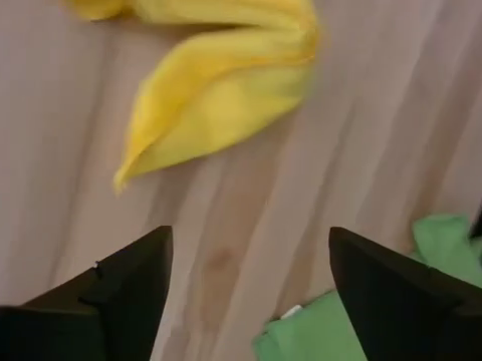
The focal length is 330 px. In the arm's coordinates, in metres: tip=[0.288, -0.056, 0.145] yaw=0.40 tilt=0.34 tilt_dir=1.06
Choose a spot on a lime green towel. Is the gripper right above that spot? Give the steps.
Lime green towel: at (311, 336)
Spot straight below the gripper: (184, 183)
Offset right in the picture: about 0.114 m
Offset up in the picture: about -0.145 m
Picture right, in the arm's axes = (cos(yaw), sin(yaw)) = (cos(0.40), sin(0.40)) = (0.921, 0.389)
Picture up, in the arm's axes = (-sin(yaw), cos(yaw)) = (-0.389, 0.921)
Move = offset right * picture right + offset up * picture up = 0.114 * (0.921, 0.389) + (-0.145) * (-0.389, 0.921) = (0.161, -0.089) m
Target = tip + move = (0.288, -0.056) + (0.161, -0.089) = (0.449, -0.145) m
Distance to move = sqrt(0.161^2 + (-0.089)^2) = 0.184 m
Lined up (within 0.02 m)? 0.184 >= 0.02, so no
